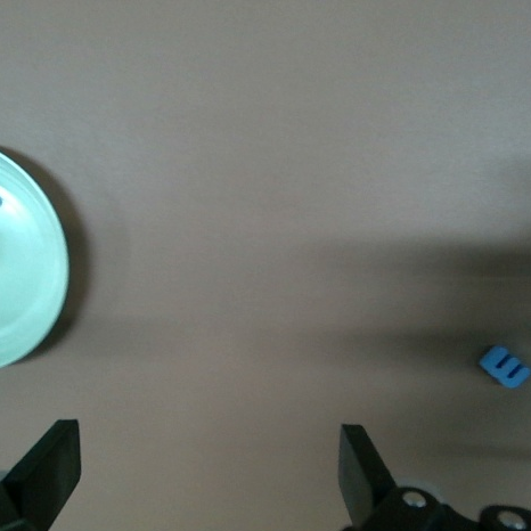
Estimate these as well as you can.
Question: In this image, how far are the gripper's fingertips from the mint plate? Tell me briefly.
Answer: Something like 28.5 centimetres.

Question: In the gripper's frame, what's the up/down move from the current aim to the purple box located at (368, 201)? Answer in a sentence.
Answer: This image doesn't seem to have a purple box in it.

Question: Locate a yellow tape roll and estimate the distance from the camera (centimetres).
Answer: The camera can't see the yellow tape roll from here.

